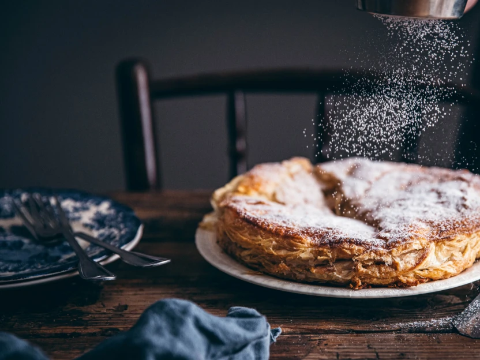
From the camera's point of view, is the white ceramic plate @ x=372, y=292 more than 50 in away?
nope
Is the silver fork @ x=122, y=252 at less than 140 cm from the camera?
yep
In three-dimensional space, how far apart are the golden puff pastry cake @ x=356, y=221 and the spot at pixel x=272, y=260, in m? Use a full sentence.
Measured point to point, the golden puff pastry cake @ x=356, y=221 and the spot at pixel x=272, y=260 are 0.098 m apart.
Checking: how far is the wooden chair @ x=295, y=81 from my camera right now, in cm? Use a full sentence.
From the viewpoint of this photo, the wooden chair @ x=295, y=81 is 91.0 cm away.
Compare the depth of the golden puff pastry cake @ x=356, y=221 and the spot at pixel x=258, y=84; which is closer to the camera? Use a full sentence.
When the golden puff pastry cake @ x=356, y=221 and the spot at pixel x=258, y=84 are compared by distance to the camera, the closer is the golden puff pastry cake @ x=356, y=221.
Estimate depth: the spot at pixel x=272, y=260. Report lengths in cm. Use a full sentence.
The z-distance from the camera to the spot at pixel x=272, y=260 is 60.8 cm.
